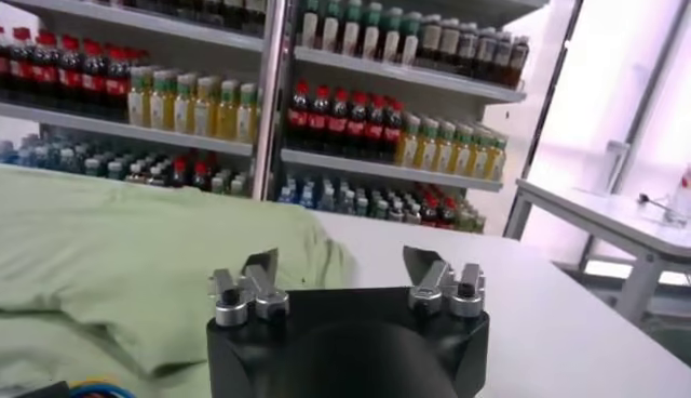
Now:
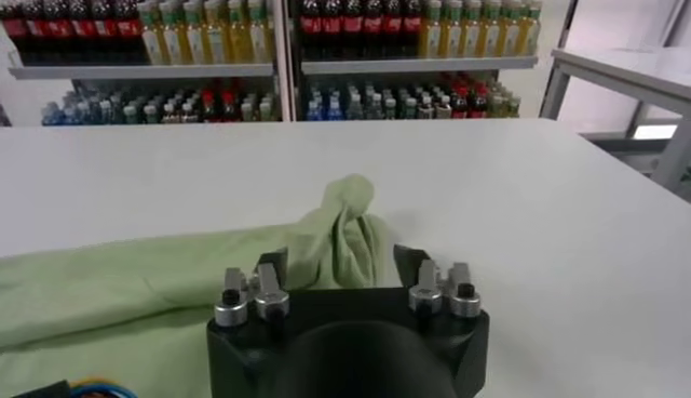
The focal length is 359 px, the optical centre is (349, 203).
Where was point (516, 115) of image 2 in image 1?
[481, 232]
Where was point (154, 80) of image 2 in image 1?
[128, 139]
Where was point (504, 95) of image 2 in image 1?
[471, 212]
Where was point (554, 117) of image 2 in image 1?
[518, 239]
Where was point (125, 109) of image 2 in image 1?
[87, 161]
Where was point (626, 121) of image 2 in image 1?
[579, 254]
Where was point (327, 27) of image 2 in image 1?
[312, 122]
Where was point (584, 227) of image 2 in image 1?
[569, 370]
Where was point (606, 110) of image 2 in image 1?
[561, 241]
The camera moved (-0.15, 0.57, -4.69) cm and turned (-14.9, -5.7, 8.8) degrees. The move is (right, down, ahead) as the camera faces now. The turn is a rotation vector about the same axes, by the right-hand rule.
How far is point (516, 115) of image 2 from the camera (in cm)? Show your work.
Match in image 1: (481, 232)
Lens distortion: small
Corrected for the turn = (481, 232) rotated by (14.9, 5.7, -8.8) degrees = (522, 112)
Disparity in x = 522 - 516 = 6 px, too small to triangulate
Depth by eye: about 143.9 cm
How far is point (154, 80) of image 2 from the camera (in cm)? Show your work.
Match in image 1: (128, 139)
Lens distortion: small
Corrected for the turn = (128, 139) rotated by (14.9, 5.7, -8.8) degrees = (147, 77)
Disparity in x = 147 - 154 = -7 px, too small to triangulate
Depth by eye: about 149.8 cm
